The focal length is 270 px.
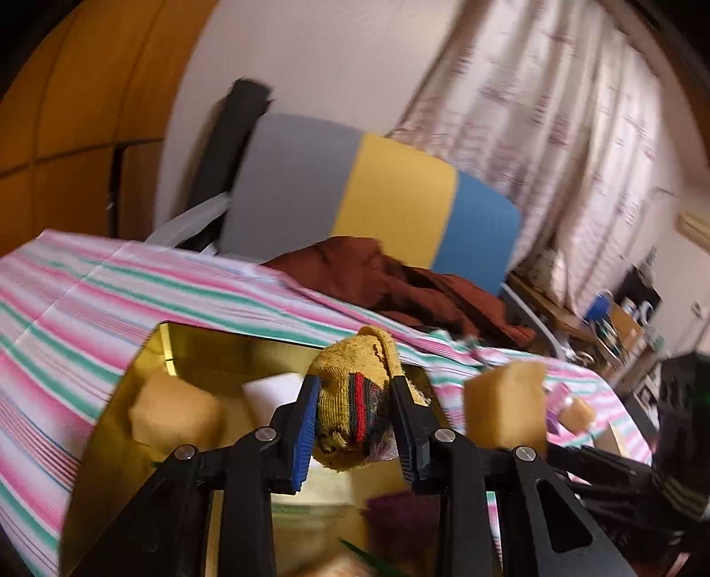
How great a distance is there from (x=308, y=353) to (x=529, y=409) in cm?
19.6

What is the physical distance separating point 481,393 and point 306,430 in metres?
0.121

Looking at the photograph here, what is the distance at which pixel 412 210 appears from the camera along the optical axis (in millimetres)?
891

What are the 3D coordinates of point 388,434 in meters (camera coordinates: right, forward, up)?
(0.015, 0.107, -0.053)

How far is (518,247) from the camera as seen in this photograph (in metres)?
1.130

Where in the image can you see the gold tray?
[107,426]

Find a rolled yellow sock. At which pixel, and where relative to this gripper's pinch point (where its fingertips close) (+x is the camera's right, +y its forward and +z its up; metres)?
(355,400), offset (0.001, -0.025, -0.001)

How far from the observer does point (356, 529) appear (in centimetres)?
16.2

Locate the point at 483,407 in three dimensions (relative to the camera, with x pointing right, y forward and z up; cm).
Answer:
(8.2, 15.1, -6.1)

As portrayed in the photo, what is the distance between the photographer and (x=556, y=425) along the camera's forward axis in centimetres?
31.7

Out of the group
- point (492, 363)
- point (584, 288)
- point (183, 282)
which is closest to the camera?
point (183, 282)

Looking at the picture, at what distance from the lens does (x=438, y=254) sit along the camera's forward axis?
962 mm

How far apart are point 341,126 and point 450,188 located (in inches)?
17.79

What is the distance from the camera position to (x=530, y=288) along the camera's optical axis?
117.2 cm

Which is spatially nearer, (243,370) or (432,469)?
(432,469)

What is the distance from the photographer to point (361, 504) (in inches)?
7.21

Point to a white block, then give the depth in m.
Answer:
(275, 391), 0.231 m

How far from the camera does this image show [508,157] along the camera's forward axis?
3.154ft

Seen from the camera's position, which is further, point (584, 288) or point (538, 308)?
point (584, 288)

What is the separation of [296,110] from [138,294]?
3.202 ft
